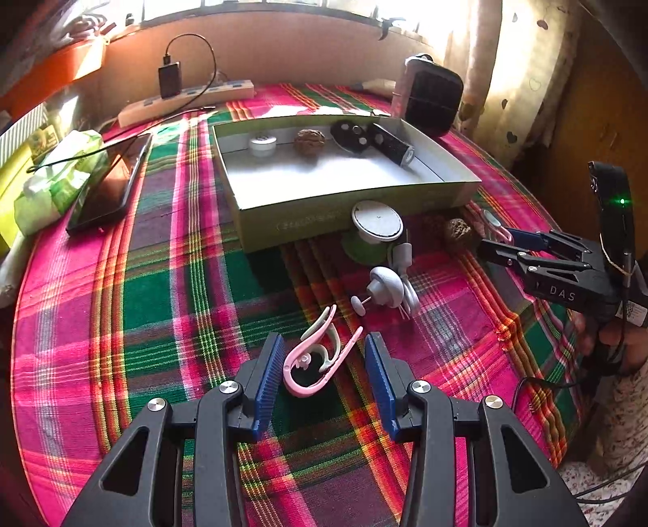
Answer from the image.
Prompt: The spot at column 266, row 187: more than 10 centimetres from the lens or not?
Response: Yes.

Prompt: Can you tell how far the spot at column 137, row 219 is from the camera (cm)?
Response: About 16.0 centimetres.

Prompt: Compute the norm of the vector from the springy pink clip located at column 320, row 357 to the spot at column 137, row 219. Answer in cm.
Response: About 18.0 centimetres.

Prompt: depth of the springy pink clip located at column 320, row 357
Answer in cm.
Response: About 12.8 centimetres.

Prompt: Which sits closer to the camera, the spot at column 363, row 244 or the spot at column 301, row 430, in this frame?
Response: The spot at column 301, row 430.

